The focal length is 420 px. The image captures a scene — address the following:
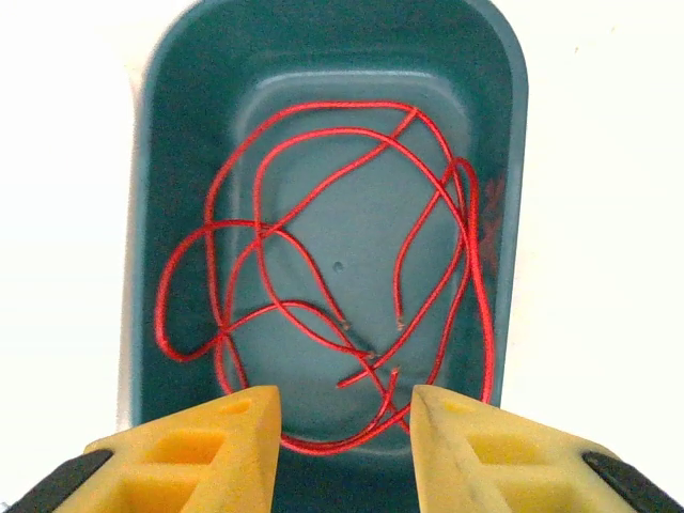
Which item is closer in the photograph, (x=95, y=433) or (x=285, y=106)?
(x=285, y=106)

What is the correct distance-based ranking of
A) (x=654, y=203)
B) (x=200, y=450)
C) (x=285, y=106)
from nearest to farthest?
(x=200, y=450)
(x=654, y=203)
(x=285, y=106)

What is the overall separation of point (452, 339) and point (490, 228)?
71mm

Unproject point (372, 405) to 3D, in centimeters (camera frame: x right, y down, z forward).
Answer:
(1.8, 8.4, 23.5)

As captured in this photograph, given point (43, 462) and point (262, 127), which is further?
point (43, 462)

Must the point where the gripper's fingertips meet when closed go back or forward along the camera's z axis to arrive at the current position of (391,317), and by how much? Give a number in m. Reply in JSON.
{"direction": "forward", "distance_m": 0.136}

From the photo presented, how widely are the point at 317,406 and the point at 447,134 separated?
0.549 ft

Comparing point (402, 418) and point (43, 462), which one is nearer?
point (402, 418)

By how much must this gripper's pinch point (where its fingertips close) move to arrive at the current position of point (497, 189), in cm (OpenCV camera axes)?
(6.2, -6.1, 7.6)

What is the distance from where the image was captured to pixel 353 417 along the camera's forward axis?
0.24m

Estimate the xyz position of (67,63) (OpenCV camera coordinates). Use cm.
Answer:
(-15.3, -10.9, 23.4)

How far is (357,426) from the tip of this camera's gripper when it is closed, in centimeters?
15.7

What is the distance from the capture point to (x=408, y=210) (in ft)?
0.74

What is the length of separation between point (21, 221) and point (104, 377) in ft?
0.40

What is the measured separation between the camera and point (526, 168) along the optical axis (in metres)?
0.21

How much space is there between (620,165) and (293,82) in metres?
0.17

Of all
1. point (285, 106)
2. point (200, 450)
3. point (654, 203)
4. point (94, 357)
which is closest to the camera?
point (200, 450)

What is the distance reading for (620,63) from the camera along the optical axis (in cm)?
20.1

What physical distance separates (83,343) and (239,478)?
27.0cm

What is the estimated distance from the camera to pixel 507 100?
6.39 inches

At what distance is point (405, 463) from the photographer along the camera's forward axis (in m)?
0.23

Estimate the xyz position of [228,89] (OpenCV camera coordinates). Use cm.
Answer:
(-6.0, -9.1, 22.6)

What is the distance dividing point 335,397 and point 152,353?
0.333 feet

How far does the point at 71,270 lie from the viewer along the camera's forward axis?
280mm

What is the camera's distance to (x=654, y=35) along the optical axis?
197mm

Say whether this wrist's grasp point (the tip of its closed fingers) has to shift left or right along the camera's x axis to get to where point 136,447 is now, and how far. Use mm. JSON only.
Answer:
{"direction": "left", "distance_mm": 33}

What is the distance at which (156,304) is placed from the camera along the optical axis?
205 mm
